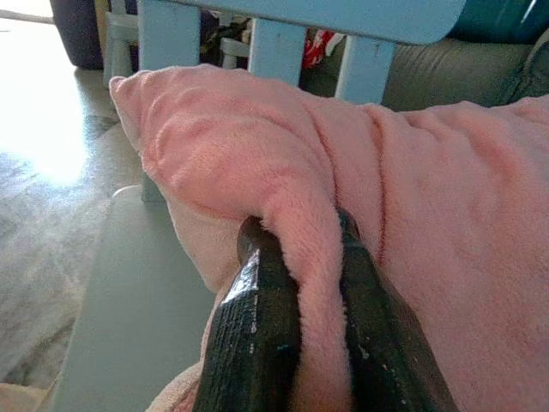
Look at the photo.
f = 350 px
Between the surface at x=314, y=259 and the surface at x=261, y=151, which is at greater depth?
The surface at x=261, y=151.
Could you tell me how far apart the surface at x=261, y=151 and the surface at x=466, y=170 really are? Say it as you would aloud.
Three inches.
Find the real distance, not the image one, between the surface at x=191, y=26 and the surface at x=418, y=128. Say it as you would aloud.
Eight inches.
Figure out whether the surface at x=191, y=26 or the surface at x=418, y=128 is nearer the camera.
The surface at x=418, y=128.
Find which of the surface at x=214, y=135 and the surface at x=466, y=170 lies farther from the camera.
The surface at x=466, y=170.
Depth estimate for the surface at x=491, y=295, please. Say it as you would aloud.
Four inches.
